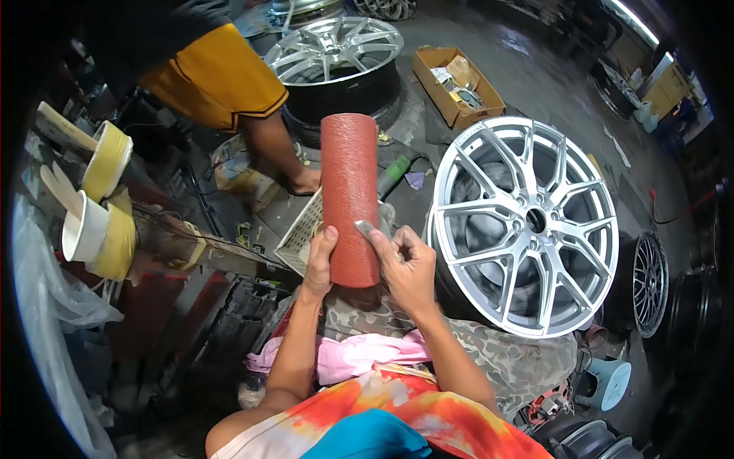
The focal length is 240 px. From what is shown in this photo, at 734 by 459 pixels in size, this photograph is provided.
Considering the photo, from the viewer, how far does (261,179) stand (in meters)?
0.814

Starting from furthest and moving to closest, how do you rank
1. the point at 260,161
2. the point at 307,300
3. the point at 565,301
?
the point at 260,161 → the point at 565,301 → the point at 307,300

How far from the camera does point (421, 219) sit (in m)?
0.876

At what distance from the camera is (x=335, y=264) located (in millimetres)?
342

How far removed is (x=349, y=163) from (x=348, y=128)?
0.052m

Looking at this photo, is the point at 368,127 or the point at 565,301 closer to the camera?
the point at 368,127

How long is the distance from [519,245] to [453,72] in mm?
966

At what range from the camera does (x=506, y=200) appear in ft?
1.691

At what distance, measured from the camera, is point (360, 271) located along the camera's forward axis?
0.333 metres

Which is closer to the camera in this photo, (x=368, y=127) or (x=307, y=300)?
(x=368, y=127)

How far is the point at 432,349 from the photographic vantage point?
1.064 ft

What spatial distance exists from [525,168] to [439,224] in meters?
0.315

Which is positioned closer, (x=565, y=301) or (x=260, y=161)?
(x=565, y=301)

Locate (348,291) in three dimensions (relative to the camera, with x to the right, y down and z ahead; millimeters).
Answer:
(-45, 95, 417)

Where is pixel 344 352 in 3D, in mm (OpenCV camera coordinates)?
(-50, 198, 374)

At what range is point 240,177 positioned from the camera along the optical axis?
74.7 centimetres

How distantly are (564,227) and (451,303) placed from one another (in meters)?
0.428

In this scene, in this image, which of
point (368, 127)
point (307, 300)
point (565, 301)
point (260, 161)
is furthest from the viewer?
point (260, 161)

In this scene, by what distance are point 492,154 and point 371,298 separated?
648 mm

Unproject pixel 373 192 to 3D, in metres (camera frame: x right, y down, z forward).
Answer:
(0.000, -0.067, 0.336)

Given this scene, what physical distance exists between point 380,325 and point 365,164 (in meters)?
0.301

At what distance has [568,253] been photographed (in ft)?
2.070

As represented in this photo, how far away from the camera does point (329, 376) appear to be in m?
0.395
